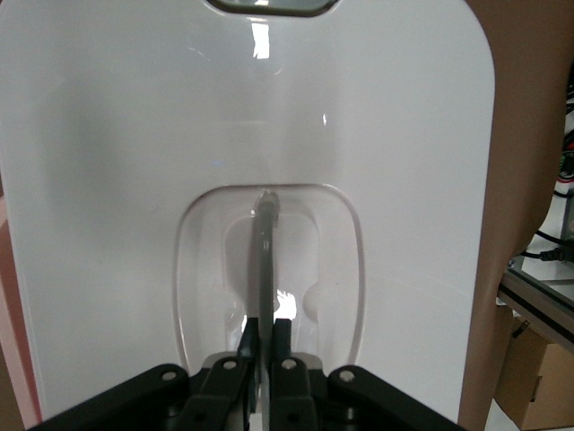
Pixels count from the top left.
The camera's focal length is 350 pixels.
Tell me how far it is between the cardboard carton @ (534, 377) and the thin grey handle @ (265, 260). Use cm. A rough figure will do. Return JSON.
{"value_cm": 57}
What's the range from the camera to the cardboard carton @ (534, 377)? Use cm. A rough figure will do. Return JSON.
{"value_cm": 52}
Of the two, the spot at pixel (404, 359) and the thin grey handle @ (265, 260), which is closest to the camera? Return JSON.
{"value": "thin grey handle @ (265, 260)"}
So how far away from us is the spot at pixel (398, 408) in this picture? Use cm. A rough figure will do. Return JSON.
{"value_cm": 9}
Now determine: the spot at pixel (543, 84) or the spot at pixel (86, 90), which is farther from the camera? Return JSON.
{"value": "spot at pixel (543, 84)"}
Which sits further from the lens, the spot at pixel (121, 290) or the spot at pixel (523, 281)? Return JSON.
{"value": "spot at pixel (523, 281)"}
Tell me the distance from the viewpoint to the spot at pixel (466, 173). Use cm. A rough figure will do. Return JSON.
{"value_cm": 17}
If I drew a straight line from the spot at pixel (523, 281) to the spot at pixel (398, 408), how long would it be? Use cm. A rough figure will do. Return JSON.
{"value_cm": 47}
